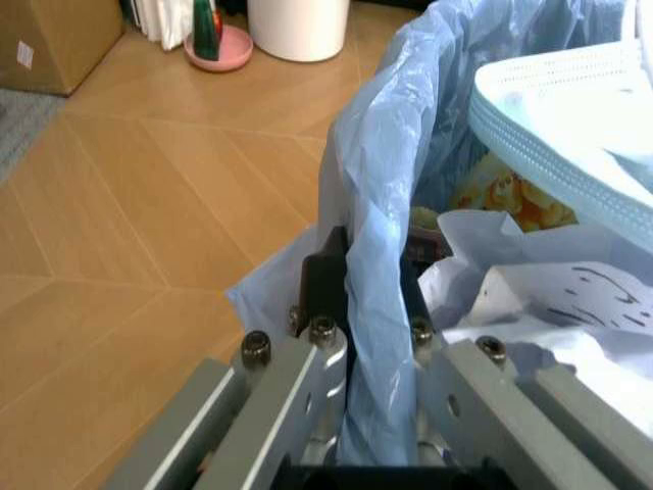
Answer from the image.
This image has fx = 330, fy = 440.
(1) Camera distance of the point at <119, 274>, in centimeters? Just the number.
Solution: 60
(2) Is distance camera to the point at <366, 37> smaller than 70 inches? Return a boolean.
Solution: true
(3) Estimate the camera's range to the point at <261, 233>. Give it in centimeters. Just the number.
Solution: 69
